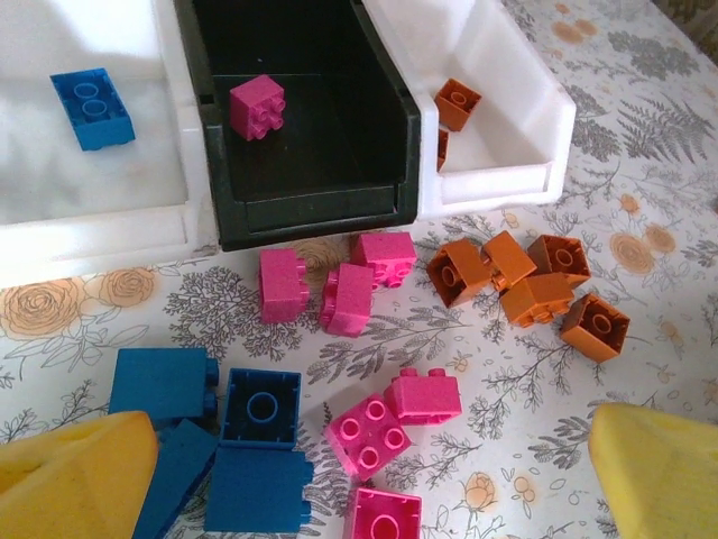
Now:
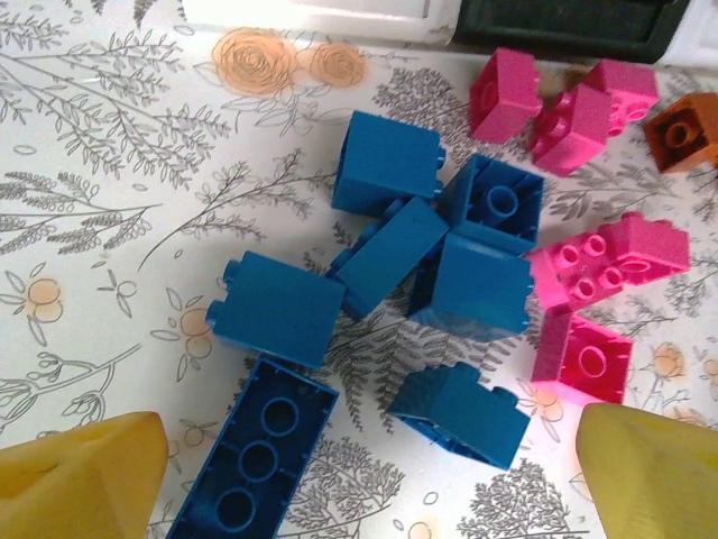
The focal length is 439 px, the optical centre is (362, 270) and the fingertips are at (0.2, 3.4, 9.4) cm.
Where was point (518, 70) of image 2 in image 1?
[281, 266]
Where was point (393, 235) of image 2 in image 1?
[163, 463]
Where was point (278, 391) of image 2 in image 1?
out of view
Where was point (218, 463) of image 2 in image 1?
out of view
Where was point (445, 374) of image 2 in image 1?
out of view
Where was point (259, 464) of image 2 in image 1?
out of view
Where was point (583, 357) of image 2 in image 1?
[375, 529]
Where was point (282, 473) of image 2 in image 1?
out of view
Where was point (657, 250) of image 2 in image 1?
[429, 404]
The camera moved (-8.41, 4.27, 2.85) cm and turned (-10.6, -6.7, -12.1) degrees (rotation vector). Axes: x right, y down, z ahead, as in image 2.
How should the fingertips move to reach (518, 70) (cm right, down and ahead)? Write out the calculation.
Same point in image 1: (281, 266)
Lens distortion: small
Corrected for the turn = (281, 266) rotated by (10.6, 6.7, 12.1) degrees = (343, 173)
Parallax in x = 343 - 518 = -175 px
Pixels from centre = 343 - 362 = -19 px
Depth = (focal length · move right - pixels from centre · move ahead) / parallax = (439 · (-8.41) - (-19) · 2.85) / (-175) = (-3691.99 - (-54.15)) / (-175) = -3637.84 / (-175) = 20.8 cm
Right of the camera ≈ 7.5 cm
Down from the camera ≈ -9.6 cm
From the fingertips = (right, down, depth) - fingertips = (7.5, -9.6, 20.8) - (0.2, 3.4, 9.4) = (7.3, -13.0, 11.4) cm
Would the fingertips close on that exact spot? no
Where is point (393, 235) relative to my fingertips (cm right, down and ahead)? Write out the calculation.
Same point in image 1: (163, 463)
Lens distortion: small
Corrected for the turn = (163, 463) rotated by (10.6, 6.7, 12.1) degrees = (206, 331)
Parallax in x = 206 - 393 = -187 px
Pixels from centre = 206 - 362 = -156 px
Depth = (focal length · move right - pixels from centre · move ahead) / parallax = (439 · (-8.41) - (-156) · 2.85) / (-187) = (-3691.99 - (-444.6)) / (-187) = -3247.39 / (-187) = 17.4 cm
Right of the camera = (x - centre x) · depth / focal length = (393 - 362) · 17.4 / 439 = 1.2 cm
Down from the camera = (y - centre y) · depth / focal length = (235 - 270) · 17.4 / 439 = -1.4 cm
From the fingertips = (right, down, depth) - fingertips = (1.2, -1.4, 17.4) - (0.2, 3.4, 9.4) = (1.0, -4.8, 8.0) cm
Would the fingertips close on that exact spot? no
